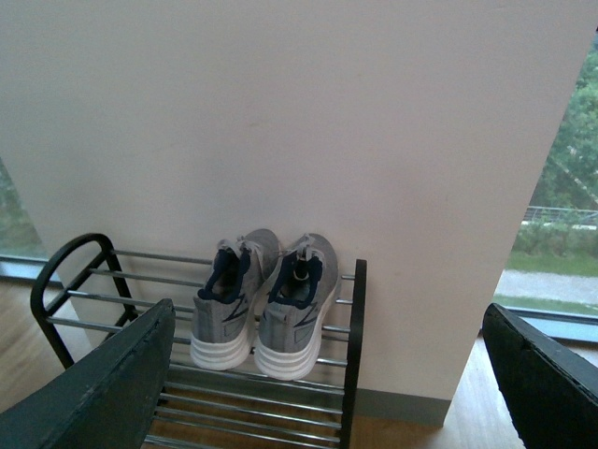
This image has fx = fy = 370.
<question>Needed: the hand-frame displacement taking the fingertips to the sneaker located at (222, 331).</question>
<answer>Left 104 mm; down 271 mm; forward 259 mm.</answer>
